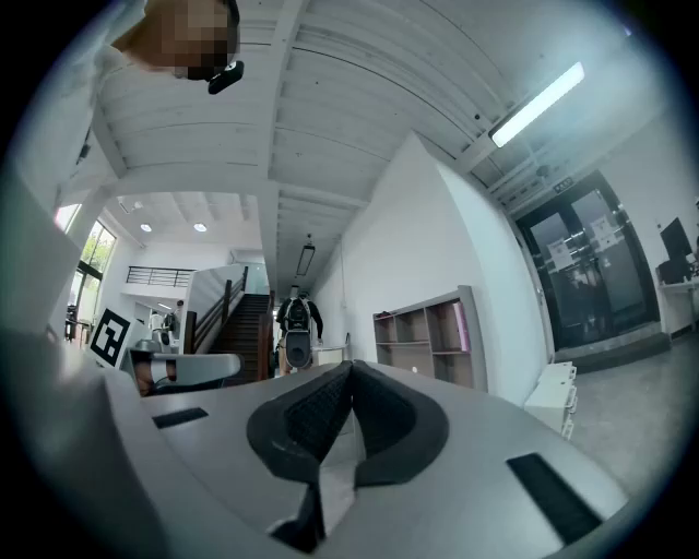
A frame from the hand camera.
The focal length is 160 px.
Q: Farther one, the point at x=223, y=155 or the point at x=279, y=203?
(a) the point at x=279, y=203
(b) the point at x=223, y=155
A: a
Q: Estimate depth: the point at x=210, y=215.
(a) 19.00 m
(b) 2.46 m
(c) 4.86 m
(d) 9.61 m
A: b
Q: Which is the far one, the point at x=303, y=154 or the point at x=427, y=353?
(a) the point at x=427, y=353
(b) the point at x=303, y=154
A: b
